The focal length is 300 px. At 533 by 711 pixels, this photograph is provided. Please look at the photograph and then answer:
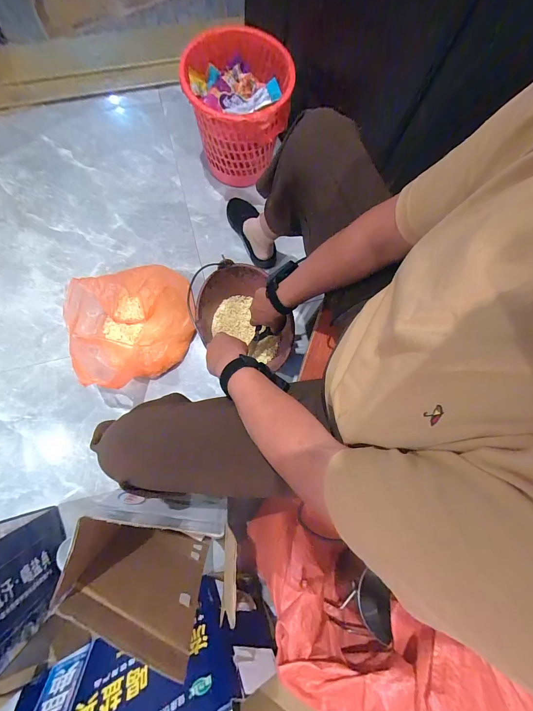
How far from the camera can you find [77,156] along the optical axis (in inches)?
37.97

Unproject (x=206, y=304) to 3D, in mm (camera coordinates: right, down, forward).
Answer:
(-151, -126, 735)

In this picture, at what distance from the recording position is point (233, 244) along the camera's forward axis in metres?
0.912

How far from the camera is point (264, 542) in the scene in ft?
1.843

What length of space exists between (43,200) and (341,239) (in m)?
1.000

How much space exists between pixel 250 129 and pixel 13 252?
0.772m

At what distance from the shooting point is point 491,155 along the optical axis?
257 millimetres

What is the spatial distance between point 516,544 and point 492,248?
0.201 m

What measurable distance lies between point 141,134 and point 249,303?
0.729 meters

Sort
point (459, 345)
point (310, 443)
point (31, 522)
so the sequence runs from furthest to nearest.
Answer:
point (31, 522) > point (310, 443) > point (459, 345)

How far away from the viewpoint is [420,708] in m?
0.334

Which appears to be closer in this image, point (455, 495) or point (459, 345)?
point (455, 495)

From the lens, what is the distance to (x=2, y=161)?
3.066ft

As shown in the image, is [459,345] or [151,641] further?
[151,641]

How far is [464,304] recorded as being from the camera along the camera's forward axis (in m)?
0.230

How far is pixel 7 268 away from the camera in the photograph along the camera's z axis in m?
0.861

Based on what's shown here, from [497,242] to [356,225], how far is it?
21.6 centimetres

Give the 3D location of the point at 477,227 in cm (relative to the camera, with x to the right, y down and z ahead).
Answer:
(17.0, -10.3, 24.7)

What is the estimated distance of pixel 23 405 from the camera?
782mm

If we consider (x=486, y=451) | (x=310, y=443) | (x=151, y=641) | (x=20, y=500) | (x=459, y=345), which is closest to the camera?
(x=486, y=451)

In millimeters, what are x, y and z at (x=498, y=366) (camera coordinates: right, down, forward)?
(132, 7, 172)

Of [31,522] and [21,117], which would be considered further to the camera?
[21,117]

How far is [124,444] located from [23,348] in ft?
2.366
